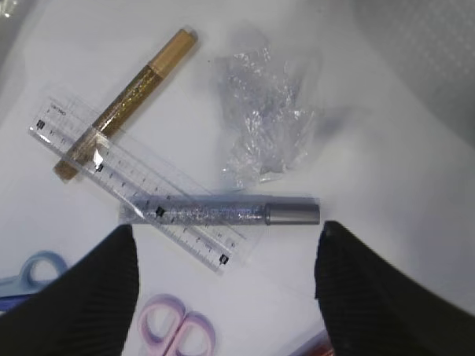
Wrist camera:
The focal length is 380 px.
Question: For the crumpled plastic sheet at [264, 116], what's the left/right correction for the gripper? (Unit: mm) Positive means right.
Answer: 28

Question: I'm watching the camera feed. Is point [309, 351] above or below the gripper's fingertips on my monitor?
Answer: Below.

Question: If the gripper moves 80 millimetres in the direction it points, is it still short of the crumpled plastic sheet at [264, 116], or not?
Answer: Yes.

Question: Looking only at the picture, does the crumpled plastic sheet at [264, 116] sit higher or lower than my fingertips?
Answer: Higher.

